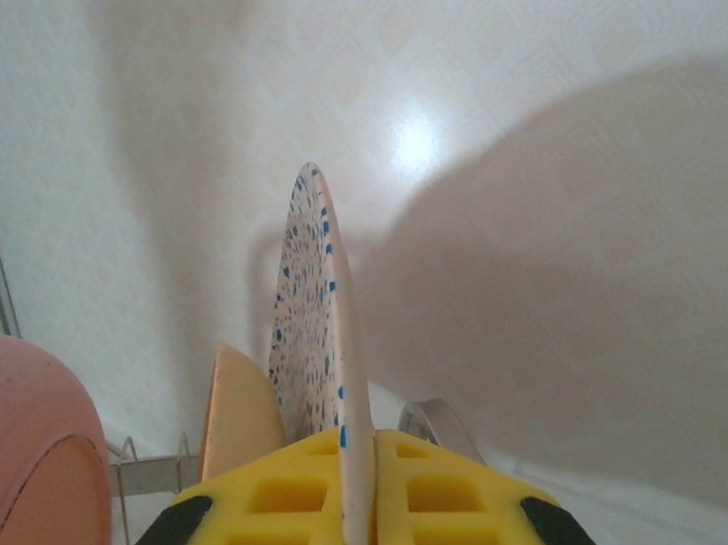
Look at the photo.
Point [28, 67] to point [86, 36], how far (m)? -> 0.129 metres
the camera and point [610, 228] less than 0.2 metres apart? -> no
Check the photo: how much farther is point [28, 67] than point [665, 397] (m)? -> 0.222 metres
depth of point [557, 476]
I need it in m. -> 0.338 metres
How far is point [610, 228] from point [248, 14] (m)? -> 0.289 metres
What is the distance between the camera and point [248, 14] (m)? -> 0.330 metres
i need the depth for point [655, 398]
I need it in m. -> 0.284 metres
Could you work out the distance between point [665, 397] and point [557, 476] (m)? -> 0.105 metres
